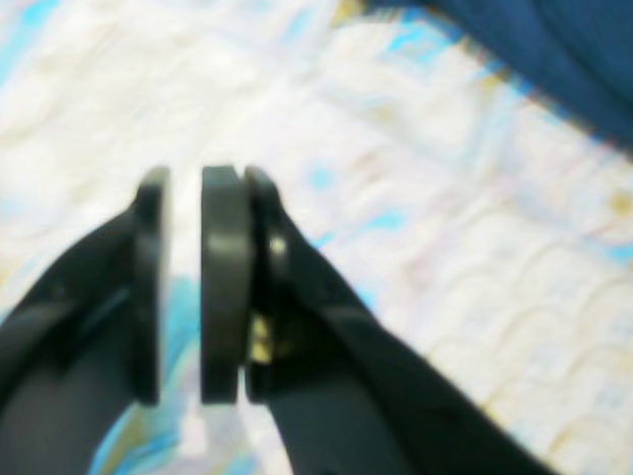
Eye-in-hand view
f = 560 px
**How much extra distance from the camera does the surface at [553, 23] have compared with the surface at [556, 336]?**
0.044 m

**At what distance from the camera does the surface at [376, 261] appear?**
0.214 m

**Now find how far the surface at [376, 261] is from the surface at [510, 168].**
0.075 m

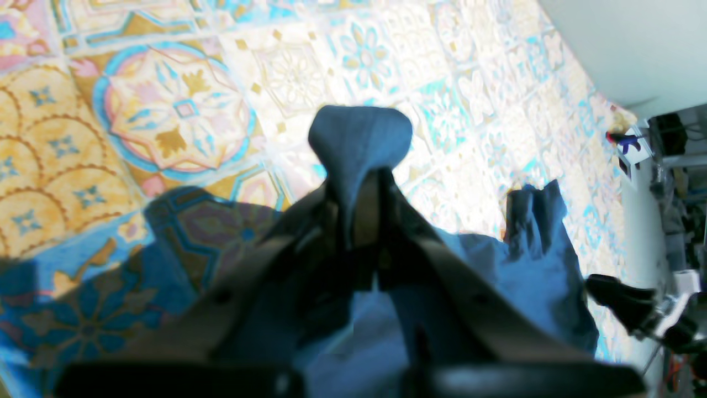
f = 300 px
**How much extra distance from the camera does the surface at [529, 33] have compared with the surface at [439, 119]?**
0.202 m

**At what distance from the camera does the surface at [486, 139] appear?**
0.408 m

**Now find how far the surface at [238, 155] is from the surface at [173, 214].**
0.055 m

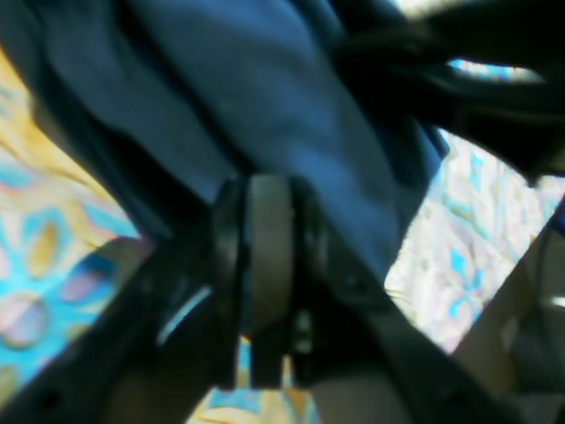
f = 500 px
**How much extra distance from the camera does the surface at [543, 201] have compared with the surface at [85, 9]?**
0.311 m

**At what distance from the camera does the surface at [93, 34] appear?**
0.165 m

**Now find how far the surface at [132, 257] is from the surface at [137, 404].**
0.118 m

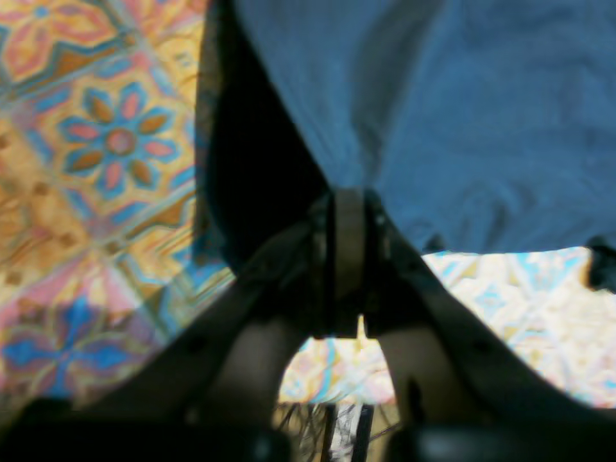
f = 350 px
**At what distance from the camera does the surface at [306, 120] appear?**
0.249 m

**Now find how far the surface at [161, 336] is from the surface at [601, 403].**
0.418 m

